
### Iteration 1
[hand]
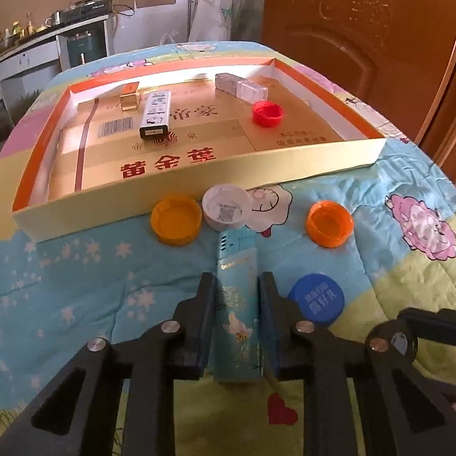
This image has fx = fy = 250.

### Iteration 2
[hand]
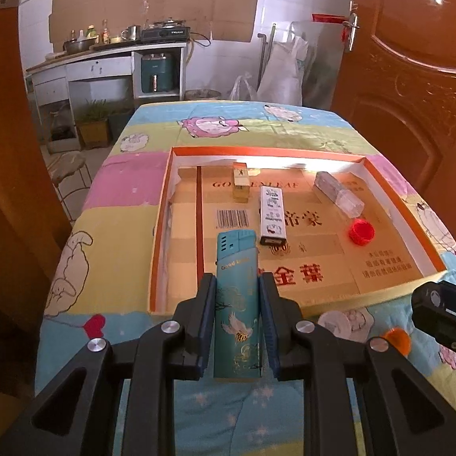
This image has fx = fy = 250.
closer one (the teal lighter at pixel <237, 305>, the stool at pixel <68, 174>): The teal lighter.
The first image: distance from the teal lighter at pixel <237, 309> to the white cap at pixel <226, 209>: 6.2 cm.
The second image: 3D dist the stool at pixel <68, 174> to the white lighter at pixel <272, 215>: 110.2 cm.
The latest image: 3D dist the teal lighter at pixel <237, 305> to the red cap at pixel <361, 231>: 20.4 cm.
